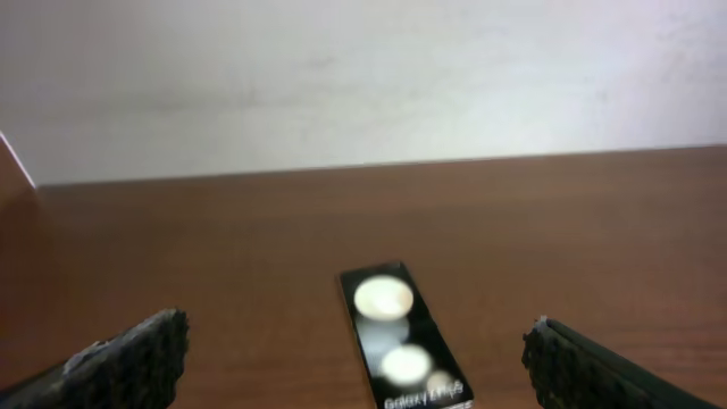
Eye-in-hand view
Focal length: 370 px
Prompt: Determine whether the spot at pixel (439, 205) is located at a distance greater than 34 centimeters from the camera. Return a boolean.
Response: True

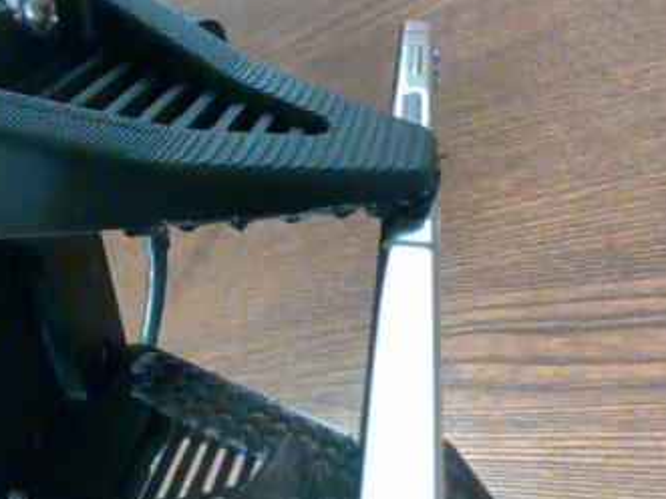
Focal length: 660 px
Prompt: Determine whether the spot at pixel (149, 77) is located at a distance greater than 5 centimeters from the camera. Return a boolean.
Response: True

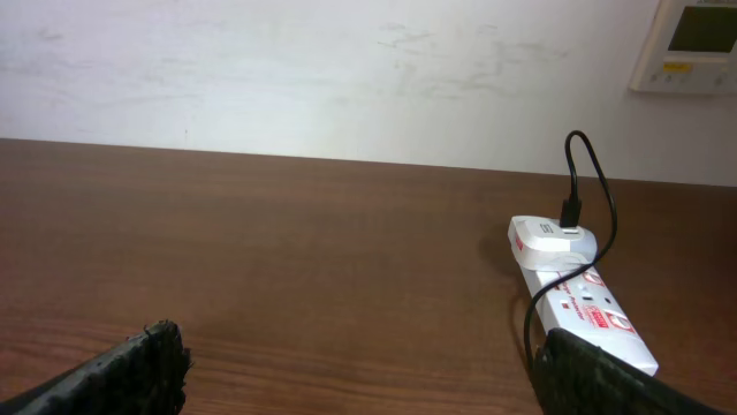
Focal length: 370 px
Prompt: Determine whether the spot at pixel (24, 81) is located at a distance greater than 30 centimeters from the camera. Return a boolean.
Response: True

